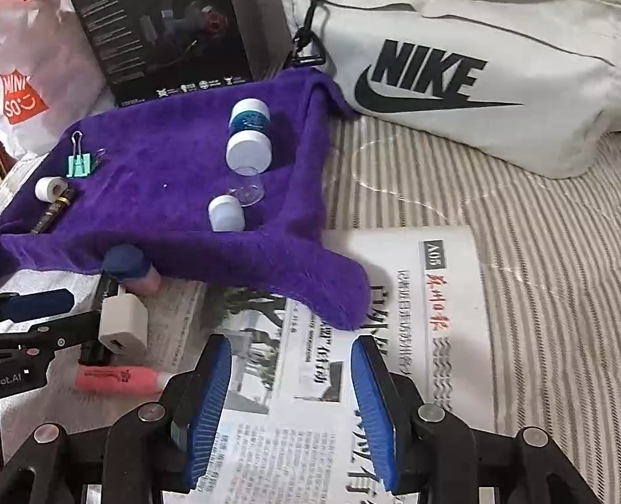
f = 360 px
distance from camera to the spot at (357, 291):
18.5cm
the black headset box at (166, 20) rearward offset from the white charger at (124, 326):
14.2cm
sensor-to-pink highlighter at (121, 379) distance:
18.0cm
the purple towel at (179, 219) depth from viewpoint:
26.9cm
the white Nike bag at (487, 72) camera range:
21.1cm
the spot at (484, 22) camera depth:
19.6cm
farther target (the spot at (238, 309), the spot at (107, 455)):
The spot at (238, 309)
